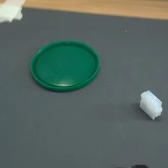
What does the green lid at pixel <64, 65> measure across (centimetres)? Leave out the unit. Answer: 8.8
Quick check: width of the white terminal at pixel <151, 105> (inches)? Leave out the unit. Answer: 1.2
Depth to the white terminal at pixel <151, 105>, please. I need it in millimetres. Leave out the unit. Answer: 351
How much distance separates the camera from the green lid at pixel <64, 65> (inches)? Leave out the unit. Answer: 15.9
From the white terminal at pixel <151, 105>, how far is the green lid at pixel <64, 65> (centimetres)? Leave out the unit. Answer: 13.0
